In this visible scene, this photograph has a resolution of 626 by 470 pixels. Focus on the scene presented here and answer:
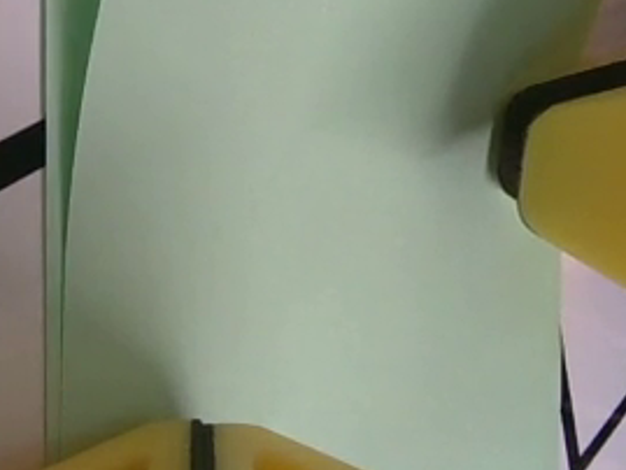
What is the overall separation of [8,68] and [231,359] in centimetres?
4.2

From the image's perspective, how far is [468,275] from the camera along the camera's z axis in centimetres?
13.5

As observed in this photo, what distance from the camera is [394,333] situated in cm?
12.4

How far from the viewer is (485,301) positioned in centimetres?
13.9

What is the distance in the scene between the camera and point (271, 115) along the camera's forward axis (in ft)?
0.33

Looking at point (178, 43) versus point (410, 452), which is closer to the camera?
point (178, 43)

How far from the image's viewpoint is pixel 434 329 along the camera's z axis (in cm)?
13.0

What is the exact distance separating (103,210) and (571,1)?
0.300 ft

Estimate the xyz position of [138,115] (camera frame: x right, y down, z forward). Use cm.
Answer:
(-1.7, -1.1, 8.6)

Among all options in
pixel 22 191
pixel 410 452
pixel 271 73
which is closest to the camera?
pixel 22 191

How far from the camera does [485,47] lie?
5.07 inches

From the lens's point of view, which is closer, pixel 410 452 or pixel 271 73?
pixel 271 73

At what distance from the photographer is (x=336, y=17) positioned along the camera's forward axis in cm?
10.5

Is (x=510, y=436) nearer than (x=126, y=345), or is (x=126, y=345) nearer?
(x=126, y=345)

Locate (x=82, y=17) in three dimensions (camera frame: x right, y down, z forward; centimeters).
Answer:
(-2.1, -2.0, 8.0)

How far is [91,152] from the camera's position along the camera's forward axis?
0.08 metres

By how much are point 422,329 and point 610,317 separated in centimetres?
6.1

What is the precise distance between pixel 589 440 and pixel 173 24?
122 mm

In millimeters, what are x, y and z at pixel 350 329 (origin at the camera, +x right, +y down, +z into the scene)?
(4, 11, 116)

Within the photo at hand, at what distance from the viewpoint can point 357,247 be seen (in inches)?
4.52

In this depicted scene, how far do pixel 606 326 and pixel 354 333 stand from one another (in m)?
0.07

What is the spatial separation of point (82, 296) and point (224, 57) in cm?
2.8

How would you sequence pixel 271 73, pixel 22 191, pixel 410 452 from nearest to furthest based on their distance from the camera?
1. pixel 22 191
2. pixel 271 73
3. pixel 410 452
